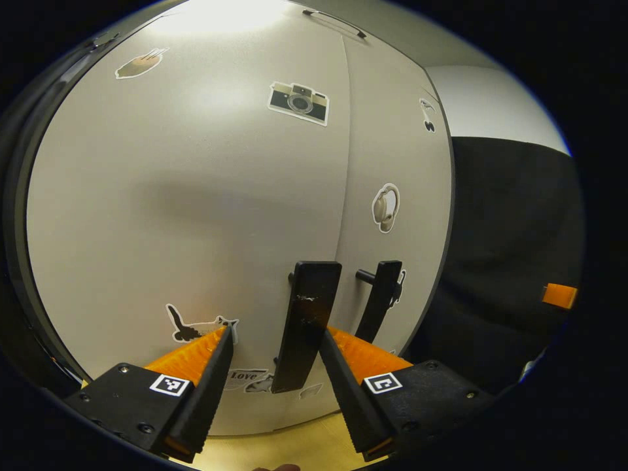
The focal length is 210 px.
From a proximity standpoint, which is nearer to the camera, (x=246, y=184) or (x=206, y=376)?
(x=206, y=376)

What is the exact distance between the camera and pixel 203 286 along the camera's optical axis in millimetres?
113

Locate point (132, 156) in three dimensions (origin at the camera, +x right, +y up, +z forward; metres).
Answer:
(-0.099, 0.054, 0.077)

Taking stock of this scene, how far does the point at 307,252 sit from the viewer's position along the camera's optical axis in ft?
0.481

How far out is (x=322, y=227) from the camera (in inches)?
5.91

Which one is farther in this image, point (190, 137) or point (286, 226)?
point (286, 226)

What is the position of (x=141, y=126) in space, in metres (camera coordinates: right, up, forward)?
(-0.096, 0.076, 0.075)

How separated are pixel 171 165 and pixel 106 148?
4.9cm

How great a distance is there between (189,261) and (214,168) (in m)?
0.064

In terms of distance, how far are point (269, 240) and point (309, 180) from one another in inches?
2.07

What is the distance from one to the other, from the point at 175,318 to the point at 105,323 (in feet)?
0.194

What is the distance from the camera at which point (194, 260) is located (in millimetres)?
108

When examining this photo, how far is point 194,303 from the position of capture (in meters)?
0.111

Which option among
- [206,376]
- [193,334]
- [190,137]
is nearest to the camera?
[206,376]

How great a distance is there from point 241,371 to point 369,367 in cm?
11.9

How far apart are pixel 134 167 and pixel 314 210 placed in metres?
0.121

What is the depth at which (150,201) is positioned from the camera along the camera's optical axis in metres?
0.089

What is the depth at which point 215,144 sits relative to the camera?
10.2 centimetres

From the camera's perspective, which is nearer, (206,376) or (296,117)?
(206,376)

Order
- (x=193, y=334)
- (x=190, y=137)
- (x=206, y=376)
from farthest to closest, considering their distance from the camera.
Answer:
(x=193, y=334) > (x=190, y=137) > (x=206, y=376)

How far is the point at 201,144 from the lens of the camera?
9.8cm

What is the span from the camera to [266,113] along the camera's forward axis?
0.113 m

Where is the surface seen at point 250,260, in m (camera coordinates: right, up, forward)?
(-0.040, -0.018, 0.126)
